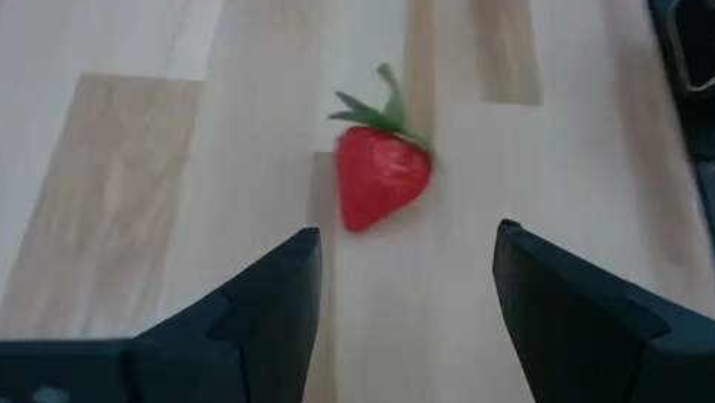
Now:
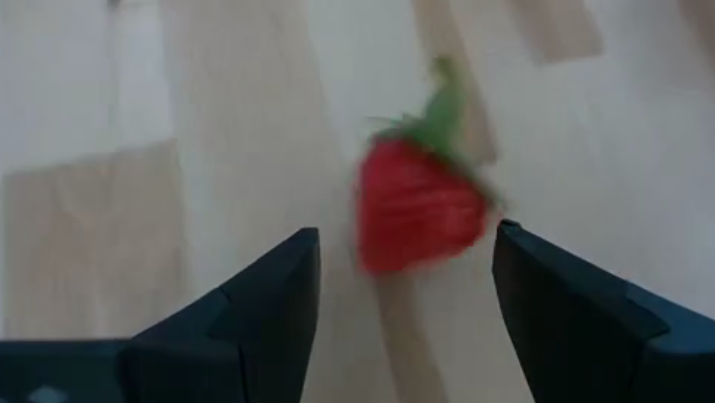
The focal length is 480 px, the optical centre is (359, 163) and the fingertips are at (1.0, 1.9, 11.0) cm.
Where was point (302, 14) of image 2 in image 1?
[324, 26]
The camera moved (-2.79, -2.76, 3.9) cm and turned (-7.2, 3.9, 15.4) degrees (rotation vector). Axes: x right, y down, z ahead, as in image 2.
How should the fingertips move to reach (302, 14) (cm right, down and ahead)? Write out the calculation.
Same point in image 1: (324, 26)
Lens distortion: small
With the camera's turn undone = (324, 26) rotated by (7.2, -3.9, -15.4) degrees = (243, -23)
Disparity in x = 243 - 302 = -59 px
Pixels from centre = 243 - 359 = -116 px
Depth = (focal length * move right - pixels from centre * move ahead) / disparity = (480 * (-2.79) - (-116) * 3.9) / (-59) = (-1339.2 - (-452.4)) / (-59) = -886.8 / (-59) = 15.0 cm
Right of the camera = (x - centre x) * depth / focal length = (302 - 359) * 15.0 / 480 = -1.8 cm
Down from the camera = (y - centre y) * depth / focal length = (14 - 163) * 15.0 / 480 = -4.7 cm
From the fingertips = (right, down, depth) - fingertips = (-1.8, -4.7, 15.0) - (1.0, 1.9, 11.0) = (-2.8, -6.6, 4.0) cm
Is that point where the fingertips would close? no
